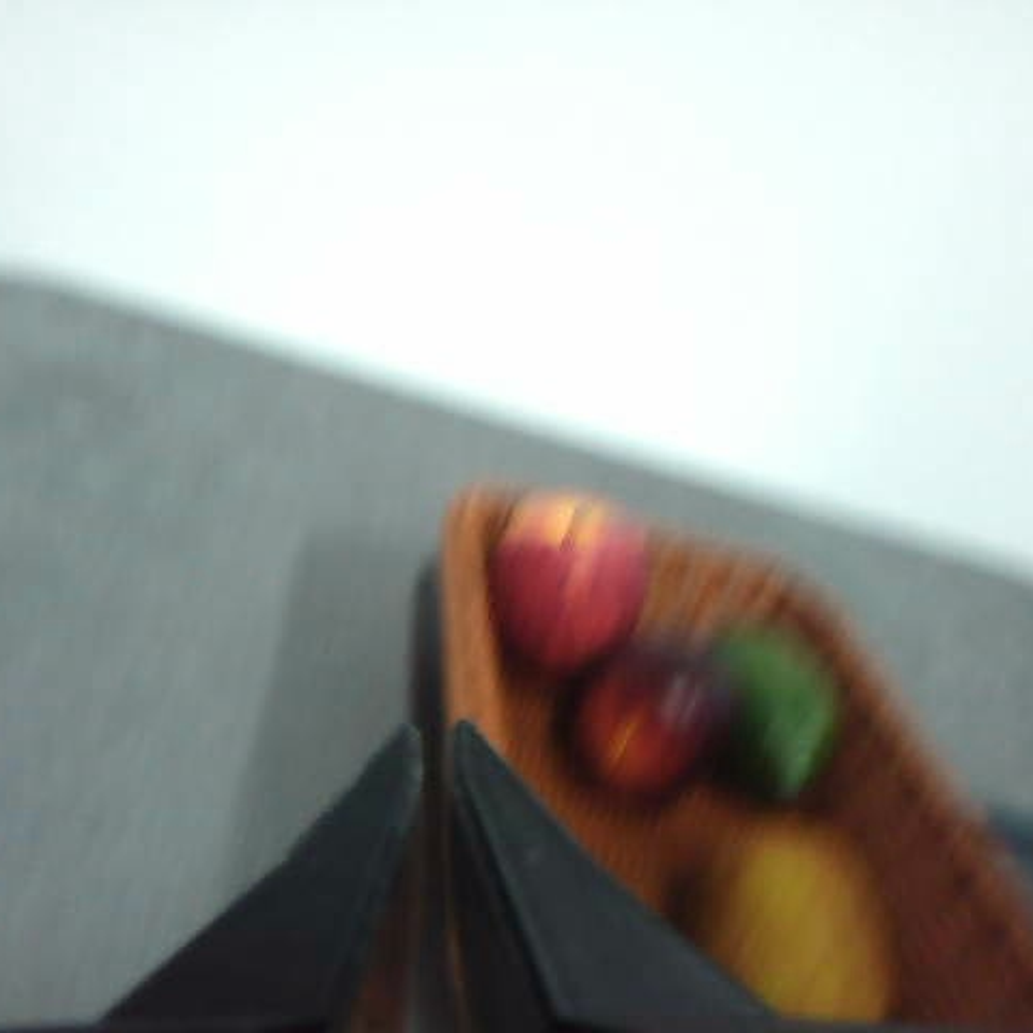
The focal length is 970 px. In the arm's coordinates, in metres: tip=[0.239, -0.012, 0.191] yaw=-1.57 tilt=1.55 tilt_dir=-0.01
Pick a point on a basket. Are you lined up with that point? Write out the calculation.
Basket: pixel (982, 958)
Going straight down, the gripper lands: below the picture
Offset right in the picture ≈ 0.210 m
Offset up in the picture ≈ 0.130 m
Picture right, in the arm's axes = (cos(yaw), sin(yaw)) = (cos(-1.57), sin(-1.57)) = (0.001, -1.000)
Picture up, in the arm's axes = (-sin(yaw), cos(yaw)) = (1.000, 0.001)
Move = offset right * picture right + offset up * picture up = 0.210 * (0.001, -1.000) + 0.130 * (1.000, 0.001) = (0.130, -0.210) m
New position = tip + move = (0.239, -0.012) + (0.130, -0.210) = (0.369, -0.222) m
Length of the move = sqrt(0.130^2 + (-0.210)^2) = 0.247 m
Lined up (within 0.02 m)? 0.247 >= 0.02, so no
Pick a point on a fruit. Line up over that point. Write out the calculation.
Fruit: pixel (786, 689)
Going straight down, the gripper lands: below the picture
Offset right in the picture ≈ 0.170 m
Offset up in the picture ≈ 0.231 m
Picture right, in the arm's axes = (cos(yaw), sin(yaw)) = (cos(-1.57), sin(-1.57)) = (0.001, -1.000)
Picture up, in the arm's axes = (-sin(yaw), cos(yaw)) = (1.000, 0.001)
Move = offset right * picture right + offset up * picture up = 0.170 * (0.001, -1.000) + 0.231 * (1.000, 0.001) = (0.231, -0.170) m
New position = tip + move = (0.239, -0.012) + (0.231, -0.170) = (0.470, -0.182) m
Length of the move = sqrt(0.231^2 + (-0.170)^2) = 0.287 m
Lined up before moving (within 0.02 m)? 0.287 >= 0.02, so no
